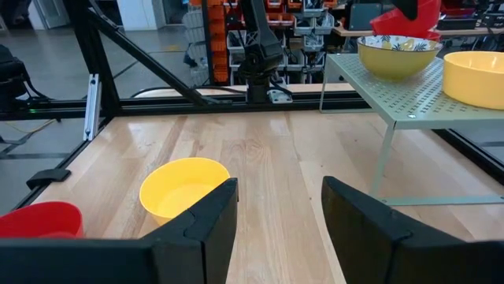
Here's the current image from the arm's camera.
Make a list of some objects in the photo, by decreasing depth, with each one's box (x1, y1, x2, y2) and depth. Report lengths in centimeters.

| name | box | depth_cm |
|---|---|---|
| orange storage bin | [213, 65, 228, 82] | 254.9 |
| orange storage bin | [212, 51, 228, 66] | 248.3 |
| orange storage bin | [211, 34, 226, 51] | 239.5 |
| orange storage bin | [209, 21, 225, 35] | 232.3 |
| gray storage bin | [303, 34, 324, 52] | 204.5 |
| gray storage bin | [294, 17, 315, 36] | 198.6 |
| gray storage bin | [314, 13, 335, 35] | 198.2 |
| gray storage bin | [302, 0, 324, 17] | 192.0 |
| yellow bowl | [139, 158, 230, 225] | 39.1 |
| yellow bowl | [358, 36, 443, 81] | 34.8 |
| red bowl | [0, 201, 83, 238] | 32.2 |
| yellow bowl | [443, 51, 504, 110] | 29.6 |

